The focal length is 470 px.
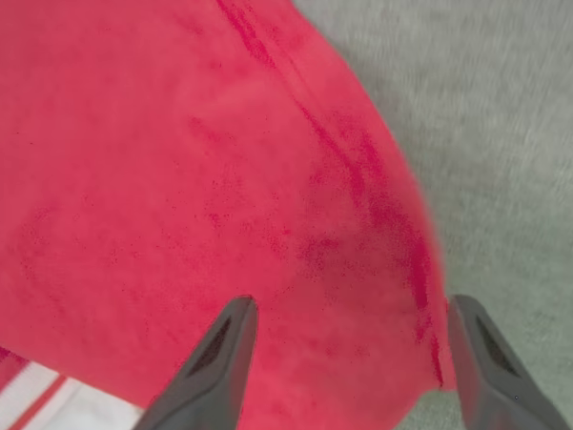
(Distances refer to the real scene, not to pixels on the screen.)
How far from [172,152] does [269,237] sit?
0.141ft

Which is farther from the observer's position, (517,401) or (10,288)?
(10,288)

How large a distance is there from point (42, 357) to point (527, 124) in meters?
0.175

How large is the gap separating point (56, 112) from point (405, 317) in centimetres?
13.6

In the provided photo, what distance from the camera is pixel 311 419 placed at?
15.3 centimetres

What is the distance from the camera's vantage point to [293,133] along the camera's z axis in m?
0.151

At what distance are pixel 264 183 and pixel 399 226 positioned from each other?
1.77 inches

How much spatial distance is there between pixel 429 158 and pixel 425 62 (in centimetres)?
3.1

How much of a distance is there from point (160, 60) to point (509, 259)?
0.131 meters

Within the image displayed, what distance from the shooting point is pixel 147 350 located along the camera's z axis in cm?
16.2

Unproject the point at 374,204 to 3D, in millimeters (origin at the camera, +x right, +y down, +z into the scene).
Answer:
(27, -3, 145)

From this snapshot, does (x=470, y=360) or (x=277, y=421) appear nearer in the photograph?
(x=470, y=360)

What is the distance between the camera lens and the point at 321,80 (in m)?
0.148

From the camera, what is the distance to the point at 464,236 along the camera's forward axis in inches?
5.66

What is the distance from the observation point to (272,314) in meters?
0.153

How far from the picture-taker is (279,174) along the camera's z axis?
15.2 cm

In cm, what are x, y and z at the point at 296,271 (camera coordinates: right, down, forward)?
(0.3, 1.8, 15.2)

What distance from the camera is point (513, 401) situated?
0.240 ft

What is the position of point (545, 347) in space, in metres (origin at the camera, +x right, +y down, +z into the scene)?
(0.080, 0.041, 0.138)

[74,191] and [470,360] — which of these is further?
[74,191]

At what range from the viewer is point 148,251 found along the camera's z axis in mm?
163
